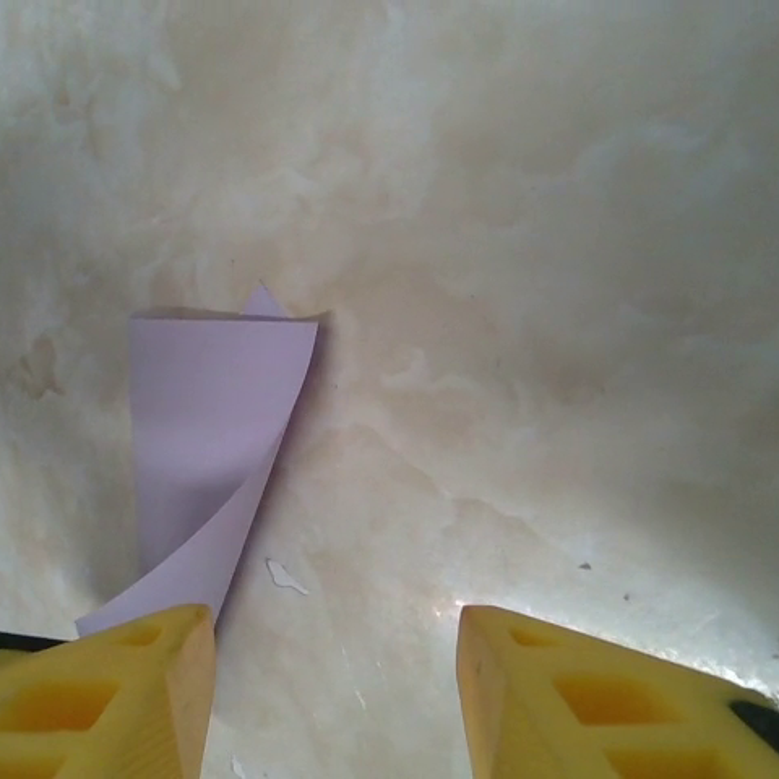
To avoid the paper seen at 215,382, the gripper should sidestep right.
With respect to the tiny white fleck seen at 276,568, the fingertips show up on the right side of the frame.
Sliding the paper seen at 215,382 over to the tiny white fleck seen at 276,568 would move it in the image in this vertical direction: down.
